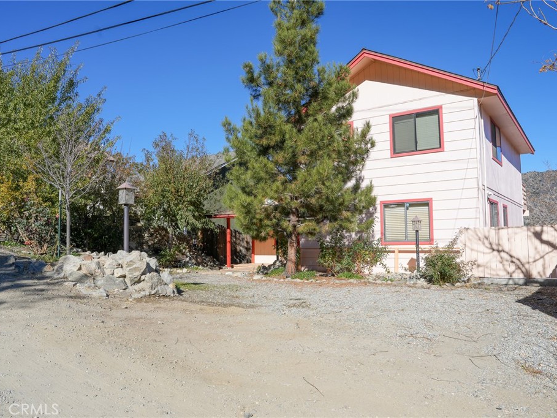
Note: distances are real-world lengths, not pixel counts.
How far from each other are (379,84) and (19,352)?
12393 millimetres

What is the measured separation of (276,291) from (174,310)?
3410 mm

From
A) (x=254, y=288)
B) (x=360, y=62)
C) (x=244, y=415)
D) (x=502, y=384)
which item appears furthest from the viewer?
(x=360, y=62)

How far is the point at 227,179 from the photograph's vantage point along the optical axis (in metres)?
18.3

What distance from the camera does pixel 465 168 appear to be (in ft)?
39.9

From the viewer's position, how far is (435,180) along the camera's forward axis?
12.5 metres

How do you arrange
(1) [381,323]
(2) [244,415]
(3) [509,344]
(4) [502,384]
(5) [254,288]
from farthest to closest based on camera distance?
1. (5) [254,288]
2. (1) [381,323]
3. (3) [509,344]
4. (4) [502,384]
5. (2) [244,415]

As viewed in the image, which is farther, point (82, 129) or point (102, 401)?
point (82, 129)

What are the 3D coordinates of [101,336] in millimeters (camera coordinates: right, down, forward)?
(-2137, 1535, 5201)

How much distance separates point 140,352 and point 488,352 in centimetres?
400

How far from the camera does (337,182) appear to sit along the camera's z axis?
1130cm

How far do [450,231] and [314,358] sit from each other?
346 inches

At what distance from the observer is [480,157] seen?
12.1 m

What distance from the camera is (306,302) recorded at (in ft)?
27.2

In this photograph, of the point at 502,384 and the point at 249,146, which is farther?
the point at 249,146

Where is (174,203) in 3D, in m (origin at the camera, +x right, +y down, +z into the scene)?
(-3.80, -0.19, 15.77)

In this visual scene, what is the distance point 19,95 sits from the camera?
13.9m

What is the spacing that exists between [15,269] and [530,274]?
1202cm

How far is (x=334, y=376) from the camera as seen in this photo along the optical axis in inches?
168

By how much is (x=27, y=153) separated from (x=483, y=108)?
44.6 feet

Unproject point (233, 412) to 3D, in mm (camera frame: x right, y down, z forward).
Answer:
(-370, 1691, 3558)

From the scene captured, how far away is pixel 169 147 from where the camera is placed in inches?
632

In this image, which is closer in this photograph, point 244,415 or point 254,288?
point 244,415
